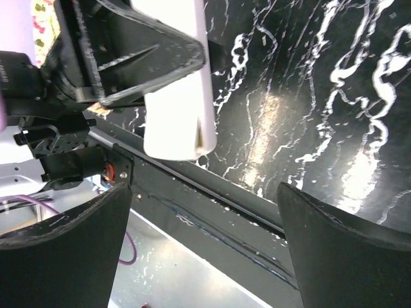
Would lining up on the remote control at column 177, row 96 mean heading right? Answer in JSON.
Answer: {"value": false}
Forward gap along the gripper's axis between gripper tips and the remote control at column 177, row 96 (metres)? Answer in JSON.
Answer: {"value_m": 0.054}
